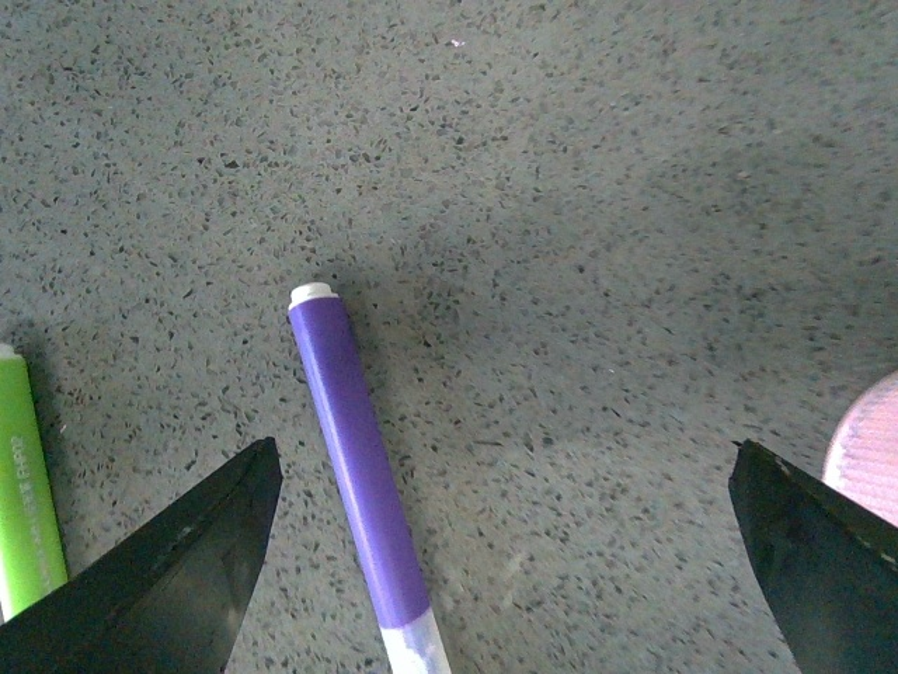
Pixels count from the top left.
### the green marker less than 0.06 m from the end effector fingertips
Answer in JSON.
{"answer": false}

